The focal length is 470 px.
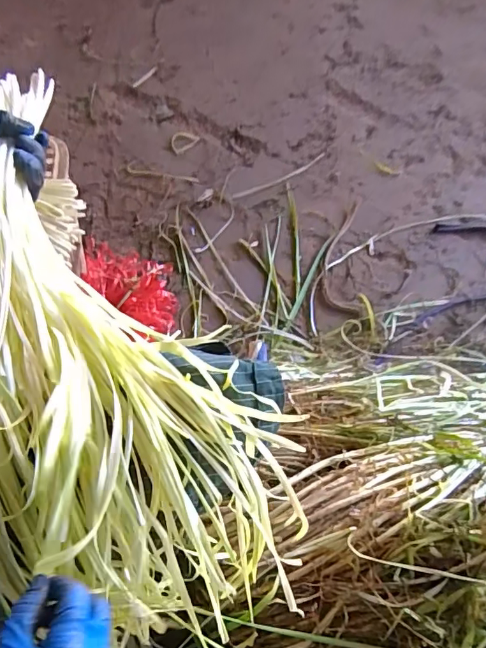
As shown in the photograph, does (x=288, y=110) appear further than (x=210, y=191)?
Yes

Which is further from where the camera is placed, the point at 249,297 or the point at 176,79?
the point at 176,79

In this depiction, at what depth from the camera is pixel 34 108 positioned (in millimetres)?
557

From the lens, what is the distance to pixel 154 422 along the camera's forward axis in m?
0.336

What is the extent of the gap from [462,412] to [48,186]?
564 millimetres

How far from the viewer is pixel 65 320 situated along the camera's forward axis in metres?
0.380

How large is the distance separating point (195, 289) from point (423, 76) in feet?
2.366

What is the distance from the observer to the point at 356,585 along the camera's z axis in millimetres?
418

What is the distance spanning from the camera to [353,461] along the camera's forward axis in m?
0.535

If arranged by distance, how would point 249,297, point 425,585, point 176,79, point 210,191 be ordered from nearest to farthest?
point 425,585 < point 249,297 < point 210,191 < point 176,79

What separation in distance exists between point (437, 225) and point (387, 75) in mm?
393

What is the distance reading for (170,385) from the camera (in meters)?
0.353

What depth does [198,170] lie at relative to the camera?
106.1 cm

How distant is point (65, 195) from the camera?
599mm

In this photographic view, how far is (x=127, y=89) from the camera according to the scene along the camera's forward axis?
1.166 meters

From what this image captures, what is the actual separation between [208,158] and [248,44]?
1.195 ft

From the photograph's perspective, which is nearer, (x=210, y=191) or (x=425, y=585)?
(x=425, y=585)

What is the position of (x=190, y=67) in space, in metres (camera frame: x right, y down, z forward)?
(-0.143, -0.516, 1.227)

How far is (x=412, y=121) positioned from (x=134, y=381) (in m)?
1.049

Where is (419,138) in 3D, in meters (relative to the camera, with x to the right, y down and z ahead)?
(0.326, -0.330, 1.207)

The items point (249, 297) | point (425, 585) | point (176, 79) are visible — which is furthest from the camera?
point (176, 79)

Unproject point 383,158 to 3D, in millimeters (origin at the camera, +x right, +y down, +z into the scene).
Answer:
(251, -290, 1165)

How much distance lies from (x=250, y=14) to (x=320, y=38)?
17.7cm
